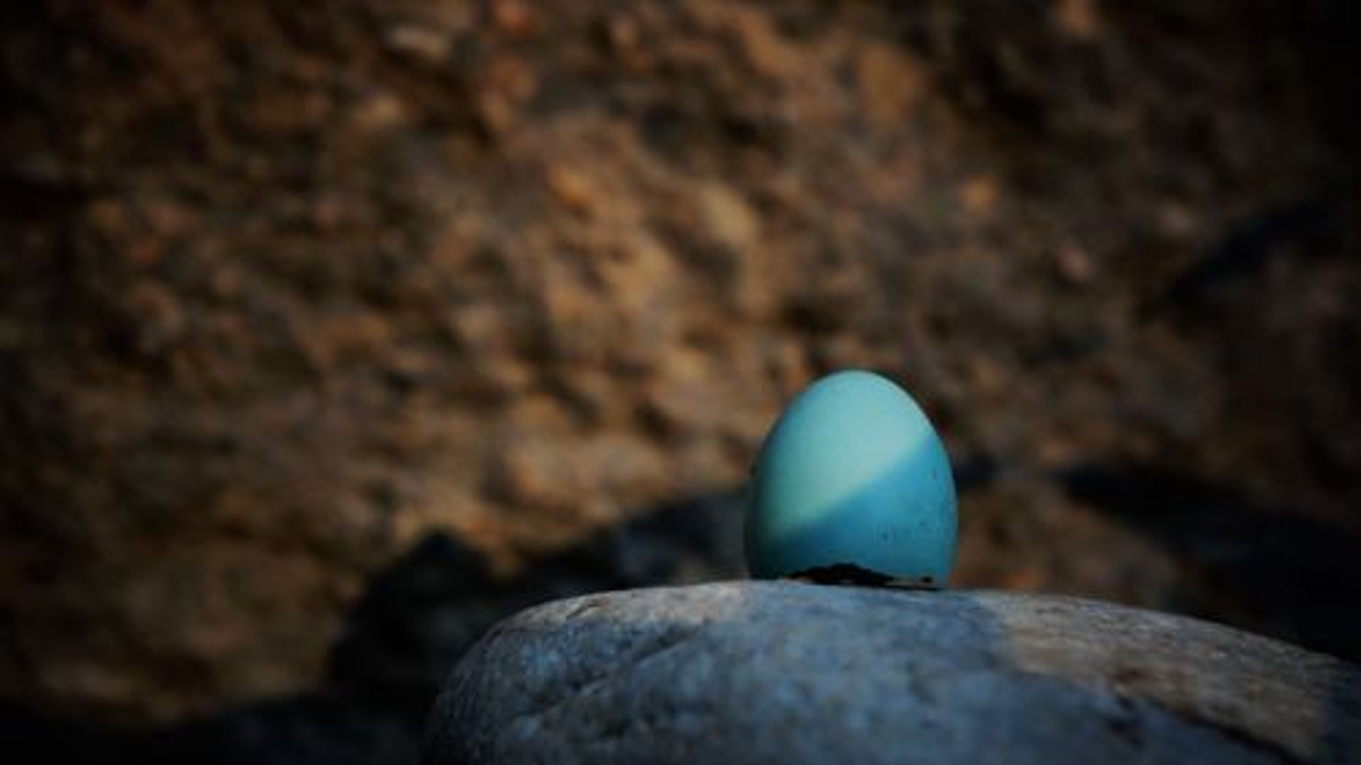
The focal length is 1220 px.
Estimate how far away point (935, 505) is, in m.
0.122
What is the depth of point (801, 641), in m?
0.097
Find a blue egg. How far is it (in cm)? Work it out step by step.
Location: (853, 485)
Endpoints: (755, 472), (954, 499)
Apparent size = sqrt((954 - 755)^2 + (499 - 472)^2) = 201 px
Physical size: about 2.0 cm
Depth = focal length * physical size / apparent size = 1220 * 2.0 / 201 = 12.1 cm
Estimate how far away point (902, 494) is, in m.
0.121
